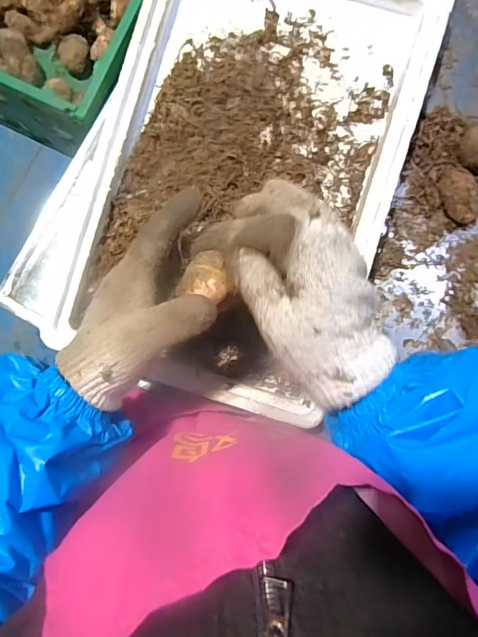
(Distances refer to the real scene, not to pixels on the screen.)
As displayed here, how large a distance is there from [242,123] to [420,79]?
0.574ft

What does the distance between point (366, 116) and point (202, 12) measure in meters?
0.21

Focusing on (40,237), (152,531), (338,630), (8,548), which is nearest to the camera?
(338,630)

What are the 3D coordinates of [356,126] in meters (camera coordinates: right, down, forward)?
(0.118, -0.200, 0.504)

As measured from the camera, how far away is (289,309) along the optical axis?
0.31 m

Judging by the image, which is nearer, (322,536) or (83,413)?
(322,536)

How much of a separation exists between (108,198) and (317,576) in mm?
392

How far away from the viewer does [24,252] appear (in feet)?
1.63

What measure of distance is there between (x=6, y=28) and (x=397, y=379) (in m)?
0.73

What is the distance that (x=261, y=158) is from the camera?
19.51 inches

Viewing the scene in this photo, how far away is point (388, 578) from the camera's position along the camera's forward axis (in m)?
0.23

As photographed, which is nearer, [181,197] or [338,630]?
[338,630]

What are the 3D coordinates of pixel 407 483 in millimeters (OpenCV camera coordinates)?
(103, 104, 302)

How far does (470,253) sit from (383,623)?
41.5 cm

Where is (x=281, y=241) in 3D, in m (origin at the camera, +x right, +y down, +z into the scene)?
(0.025, -0.050, 0.313)

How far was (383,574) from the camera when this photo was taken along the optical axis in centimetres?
22.8

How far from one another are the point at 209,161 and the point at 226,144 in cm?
2.5

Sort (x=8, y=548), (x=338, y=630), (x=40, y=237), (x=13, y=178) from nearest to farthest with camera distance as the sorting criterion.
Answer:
1. (x=338, y=630)
2. (x=8, y=548)
3. (x=40, y=237)
4. (x=13, y=178)

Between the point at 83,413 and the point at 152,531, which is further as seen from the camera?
the point at 83,413

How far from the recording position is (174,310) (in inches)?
12.21

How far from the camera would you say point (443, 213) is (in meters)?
0.52

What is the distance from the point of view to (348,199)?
503mm

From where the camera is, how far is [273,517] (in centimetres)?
22.7
